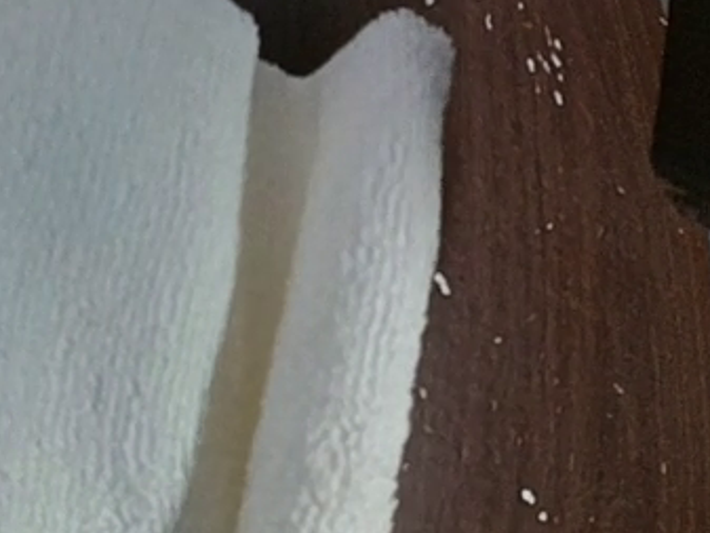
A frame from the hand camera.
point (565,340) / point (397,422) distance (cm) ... 8.6
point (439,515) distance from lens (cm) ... 12.9
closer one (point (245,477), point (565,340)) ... point (245,477)
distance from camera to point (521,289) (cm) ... 16.3
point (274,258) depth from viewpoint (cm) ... 10.9
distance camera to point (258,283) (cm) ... 10.7
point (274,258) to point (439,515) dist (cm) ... 6.0
